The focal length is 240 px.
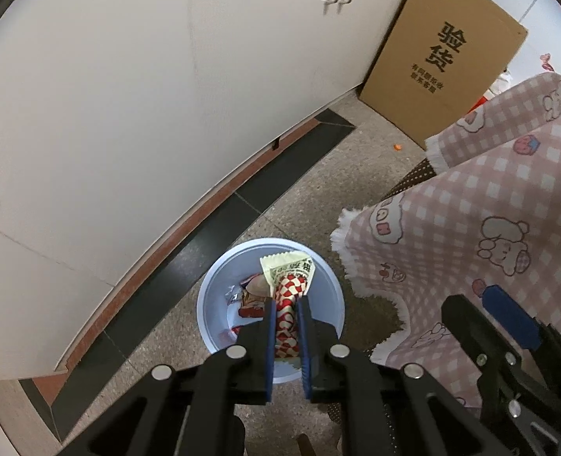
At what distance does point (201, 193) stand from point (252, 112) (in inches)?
9.82

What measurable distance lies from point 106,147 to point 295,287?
33.4cm

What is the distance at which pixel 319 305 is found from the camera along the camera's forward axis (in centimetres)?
46.1

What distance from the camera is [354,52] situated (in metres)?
0.661

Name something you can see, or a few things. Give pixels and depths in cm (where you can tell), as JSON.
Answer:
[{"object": "pink checked cloth", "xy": [478, 237], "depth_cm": 16.9}, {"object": "red-and-white checked wrapper", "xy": [288, 296], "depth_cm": 12.3}, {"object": "bin", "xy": [212, 296]}, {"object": "cardboard box", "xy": [439, 60]}]

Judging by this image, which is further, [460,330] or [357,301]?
[357,301]

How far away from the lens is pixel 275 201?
74.4 centimetres

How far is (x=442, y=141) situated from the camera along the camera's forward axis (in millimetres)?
298

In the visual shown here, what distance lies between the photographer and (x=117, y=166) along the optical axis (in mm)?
315

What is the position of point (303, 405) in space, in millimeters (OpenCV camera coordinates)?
(61, 481, 524)

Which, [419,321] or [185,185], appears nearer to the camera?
[419,321]

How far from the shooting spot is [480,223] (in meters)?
0.159

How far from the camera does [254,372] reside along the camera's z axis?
7.0cm

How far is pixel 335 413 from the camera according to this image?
18.74 inches

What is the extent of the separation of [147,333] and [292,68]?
79.2 cm

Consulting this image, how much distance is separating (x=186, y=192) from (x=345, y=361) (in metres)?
0.563

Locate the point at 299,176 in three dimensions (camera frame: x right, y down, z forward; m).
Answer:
(0.063, -0.173, 0.795)

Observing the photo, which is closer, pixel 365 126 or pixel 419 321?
pixel 419 321
